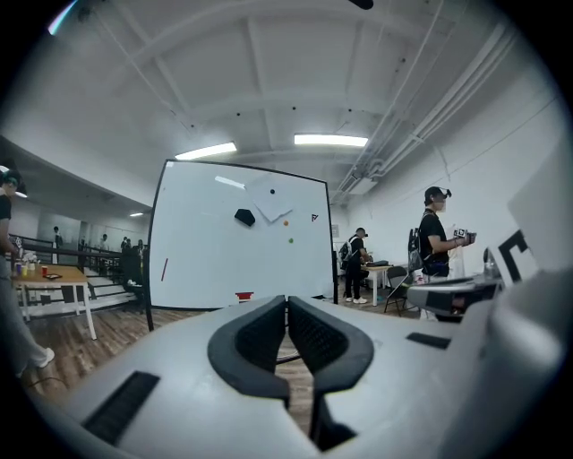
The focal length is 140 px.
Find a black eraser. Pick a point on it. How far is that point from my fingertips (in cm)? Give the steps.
Where the fingertips would meet: at (295, 291), depth ≈ 11.0 cm
Black eraser: at (245, 217), depth ≈ 76.2 cm
Forward = object depth - fingertip depth = 76.2 - 11.0 = 65.2 cm
Right of the fingertips ≈ -23.9 cm
Down from the fingertips ≈ -12.3 cm
Straight-line distance = sqrt(forward^2 + right^2 + down^2) = sqrt(65.2^2 + (-23.9)^2 + (-12.3)^2) = 70.5 cm
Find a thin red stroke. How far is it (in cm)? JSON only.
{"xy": [165, 268], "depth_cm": 56.9}
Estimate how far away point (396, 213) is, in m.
2.780
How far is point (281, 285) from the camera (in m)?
0.800
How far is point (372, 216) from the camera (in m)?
3.808
